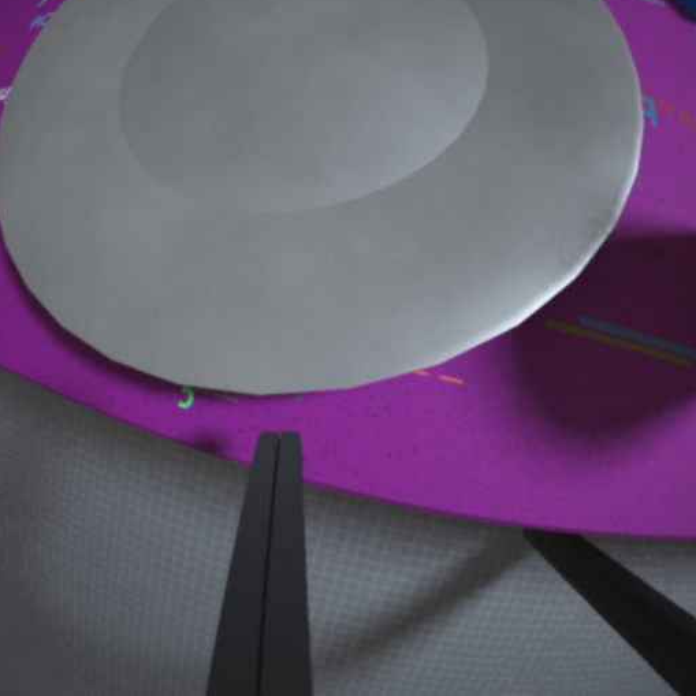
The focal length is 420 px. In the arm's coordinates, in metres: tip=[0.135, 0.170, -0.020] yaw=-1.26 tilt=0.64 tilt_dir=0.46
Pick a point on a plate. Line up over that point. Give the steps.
Plate: at (313, 160)
Going straight down, the gripper lands at: (301, 425)
Offset right in the image ≈ 0.005 m
Offset up in the image ≈ 0.079 m
Image right, in the arm's axes = (cos(yaw), sin(yaw)) = (cos(-1.26), sin(-1.26)) = (0.306, -0.952)
Image up, in the arm's axes = (-sin(yaw), cos(yaw)) = (0.952, 0.306)
Move = offset right · image right + offset up · image up = 0.005 · (0.306, -0.952) + 0.079 · (0.952, 0.306) = (0.077, 0.019) m
Target = tip + move = (0.135, 0.170) + (0.077, 0.019) = (0.212, 0.189) m
Distance to move = √(0.077² + 0.019²) = 0.079 m
Lined up before the move (within 0.02 m)? 0.079 ≥ 0.02, so no
